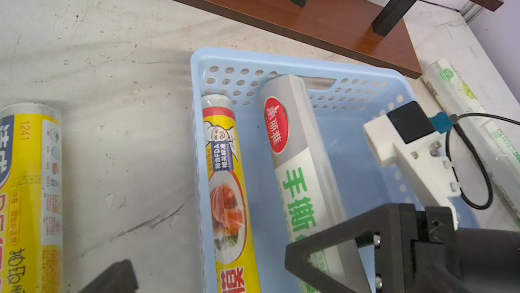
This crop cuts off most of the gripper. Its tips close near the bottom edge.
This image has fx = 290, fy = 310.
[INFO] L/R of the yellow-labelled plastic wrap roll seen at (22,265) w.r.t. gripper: left
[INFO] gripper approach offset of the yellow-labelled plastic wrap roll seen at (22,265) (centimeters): 5.7
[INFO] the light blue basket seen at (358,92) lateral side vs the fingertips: right
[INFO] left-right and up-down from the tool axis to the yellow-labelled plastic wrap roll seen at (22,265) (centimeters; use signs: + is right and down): -15.6, 6.7
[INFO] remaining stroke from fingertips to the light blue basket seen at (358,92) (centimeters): 26.5
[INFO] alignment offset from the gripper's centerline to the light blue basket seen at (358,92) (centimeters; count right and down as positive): 9.7, 4.9
